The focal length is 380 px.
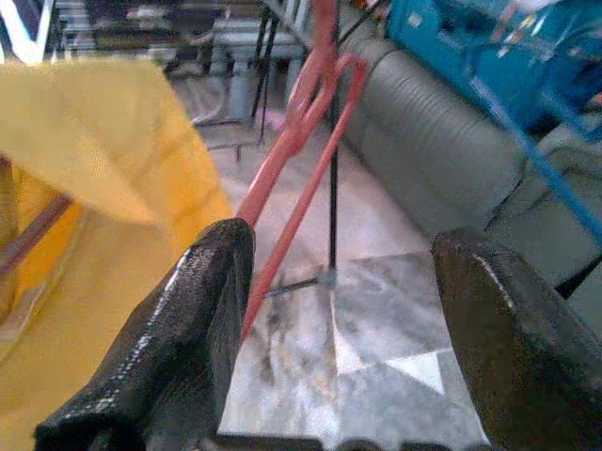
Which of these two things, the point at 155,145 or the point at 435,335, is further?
the point at 435,335

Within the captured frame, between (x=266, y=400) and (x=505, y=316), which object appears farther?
(x=266, y=400)

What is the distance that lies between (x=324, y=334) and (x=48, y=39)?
0.845 m

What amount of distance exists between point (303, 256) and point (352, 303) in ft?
0.622

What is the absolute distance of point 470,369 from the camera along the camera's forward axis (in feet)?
0.260

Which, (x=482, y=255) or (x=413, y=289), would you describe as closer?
(x=482, y=255)

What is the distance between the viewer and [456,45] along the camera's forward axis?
92.0 cm

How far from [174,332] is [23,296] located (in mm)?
194

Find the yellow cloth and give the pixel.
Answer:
[104, 132]

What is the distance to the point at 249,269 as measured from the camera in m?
0.093

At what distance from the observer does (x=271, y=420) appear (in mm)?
784

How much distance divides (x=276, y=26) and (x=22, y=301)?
1.020m

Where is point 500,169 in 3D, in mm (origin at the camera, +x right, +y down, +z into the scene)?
(442, -115, 838)

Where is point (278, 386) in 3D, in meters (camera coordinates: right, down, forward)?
(-0.048, 0.361, 0.832)

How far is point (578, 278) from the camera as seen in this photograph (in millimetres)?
813

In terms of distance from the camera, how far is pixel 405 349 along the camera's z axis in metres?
0.937

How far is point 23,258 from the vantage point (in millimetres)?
187

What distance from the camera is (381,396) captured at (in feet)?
2.800
